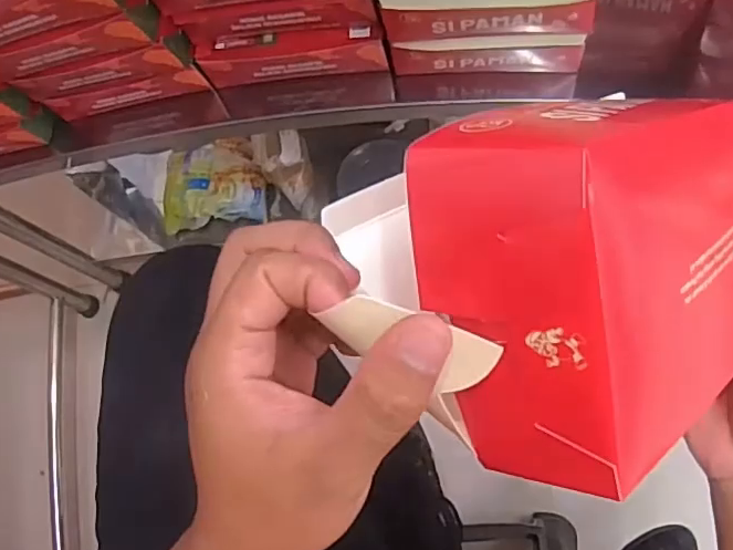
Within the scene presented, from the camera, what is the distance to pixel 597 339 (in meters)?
0.183

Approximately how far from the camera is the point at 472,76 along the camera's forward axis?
654mm

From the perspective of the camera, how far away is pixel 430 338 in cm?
20.8

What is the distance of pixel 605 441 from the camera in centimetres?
19.1

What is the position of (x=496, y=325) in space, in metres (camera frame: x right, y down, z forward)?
(0.040, 0.015, 0.207)

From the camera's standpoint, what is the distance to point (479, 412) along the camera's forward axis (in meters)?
0.227

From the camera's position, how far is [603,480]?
19.4 cm

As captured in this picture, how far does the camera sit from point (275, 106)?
704 millimetres

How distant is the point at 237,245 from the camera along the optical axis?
0.255 metres

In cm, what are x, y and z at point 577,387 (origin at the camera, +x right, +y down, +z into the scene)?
(6.2, 3.1, 19.1)

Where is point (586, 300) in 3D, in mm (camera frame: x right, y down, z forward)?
(60, 5, 181)

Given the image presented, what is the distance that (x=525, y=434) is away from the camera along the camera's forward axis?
21.4 cm
